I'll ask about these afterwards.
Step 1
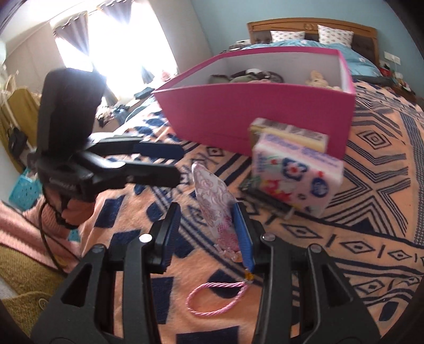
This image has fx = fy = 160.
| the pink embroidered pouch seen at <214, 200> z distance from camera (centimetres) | 11.6 |
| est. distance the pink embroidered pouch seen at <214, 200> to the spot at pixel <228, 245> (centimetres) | 4.2 |
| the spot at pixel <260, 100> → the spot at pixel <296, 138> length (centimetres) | 5.1 |
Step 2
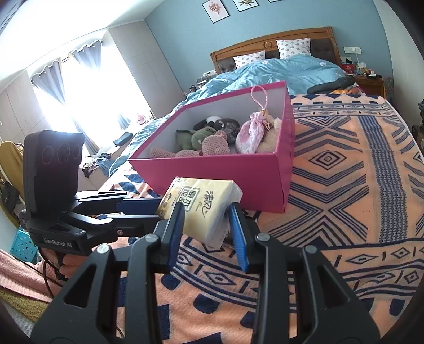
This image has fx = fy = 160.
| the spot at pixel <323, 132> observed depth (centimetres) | 26.9 |
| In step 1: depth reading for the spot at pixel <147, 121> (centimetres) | 46.4 |
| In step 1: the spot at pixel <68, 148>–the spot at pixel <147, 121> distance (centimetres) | 37.0 |
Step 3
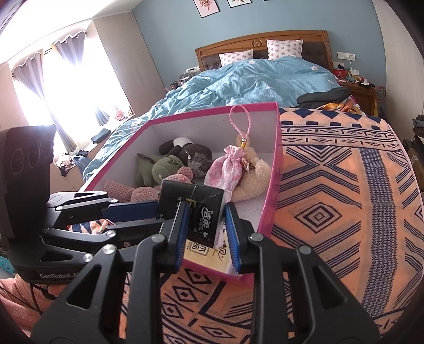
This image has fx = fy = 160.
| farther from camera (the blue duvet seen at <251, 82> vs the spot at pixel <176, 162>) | blue duvet seen at <251, 82> |
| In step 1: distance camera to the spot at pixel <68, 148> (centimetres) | 11.7 |
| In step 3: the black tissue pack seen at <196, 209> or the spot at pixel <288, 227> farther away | spot at pixel <288, 227> |
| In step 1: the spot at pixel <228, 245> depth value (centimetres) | 12.0 |
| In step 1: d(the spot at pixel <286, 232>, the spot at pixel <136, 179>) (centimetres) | 14.2 |
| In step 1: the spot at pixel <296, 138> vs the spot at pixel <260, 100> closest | spot at pixel <296, 138> |
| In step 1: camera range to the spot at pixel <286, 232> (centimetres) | 13.3 |
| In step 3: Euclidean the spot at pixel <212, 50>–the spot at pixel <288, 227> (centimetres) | 241.2 |
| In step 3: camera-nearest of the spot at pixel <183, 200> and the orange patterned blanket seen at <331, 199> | spot at pixel <183, 200> |
